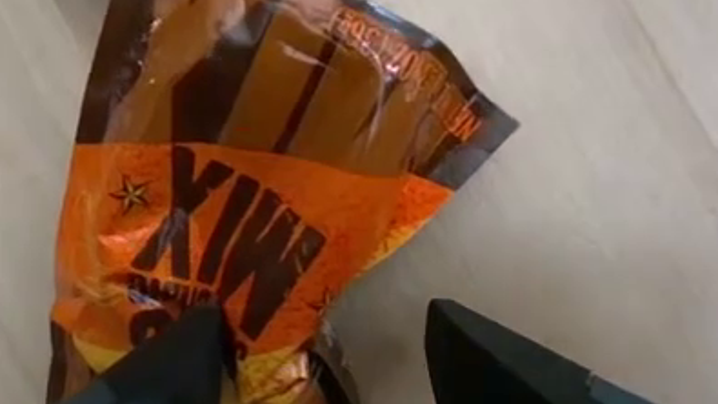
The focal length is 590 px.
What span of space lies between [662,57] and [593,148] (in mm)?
19

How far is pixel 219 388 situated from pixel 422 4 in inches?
3.03

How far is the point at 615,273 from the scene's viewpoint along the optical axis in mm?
112

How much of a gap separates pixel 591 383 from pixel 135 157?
70 millimetres

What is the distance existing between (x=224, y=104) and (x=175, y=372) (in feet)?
0.127

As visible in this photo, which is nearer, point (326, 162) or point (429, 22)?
point (326, 162)

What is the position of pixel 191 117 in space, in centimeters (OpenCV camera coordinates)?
(-2.5, -1.3, 8.7)

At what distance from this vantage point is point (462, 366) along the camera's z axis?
0.098m

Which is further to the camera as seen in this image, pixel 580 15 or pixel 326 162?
pixel 580 15

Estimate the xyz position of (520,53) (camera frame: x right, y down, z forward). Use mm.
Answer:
(29, -26, 112)

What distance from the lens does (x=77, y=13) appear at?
0.380 ft

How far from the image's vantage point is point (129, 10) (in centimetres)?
9.2

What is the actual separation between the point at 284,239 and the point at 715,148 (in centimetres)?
7.7

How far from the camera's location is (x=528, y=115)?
0.369ft

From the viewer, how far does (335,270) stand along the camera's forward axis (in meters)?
0.091

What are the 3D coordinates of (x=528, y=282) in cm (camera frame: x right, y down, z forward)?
(3.0, 1.5, 11.3)

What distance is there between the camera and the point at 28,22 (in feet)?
0.382

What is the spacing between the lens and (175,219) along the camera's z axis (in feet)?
0.291

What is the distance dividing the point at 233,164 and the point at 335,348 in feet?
0.134

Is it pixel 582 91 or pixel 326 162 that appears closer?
pixel 326 162

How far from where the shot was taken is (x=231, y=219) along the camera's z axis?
8.9cm
